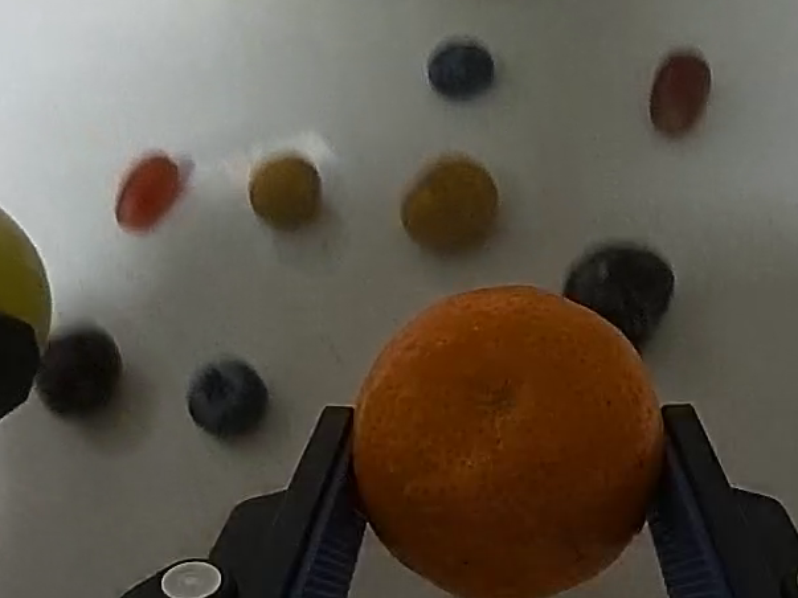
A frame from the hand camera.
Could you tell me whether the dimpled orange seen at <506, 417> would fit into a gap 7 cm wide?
Yes

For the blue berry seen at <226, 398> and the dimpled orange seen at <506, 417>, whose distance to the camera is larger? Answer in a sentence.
For the blue berry seen at <226, 398> versus the dimpled orange seen at <506, 417>, the deeper object is the blue berry.

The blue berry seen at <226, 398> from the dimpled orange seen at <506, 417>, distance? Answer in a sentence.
The direct distance between the blue berry seen at <226, 398> and the dimpled orange seen at <506, 417> works out to 12.8 cm.

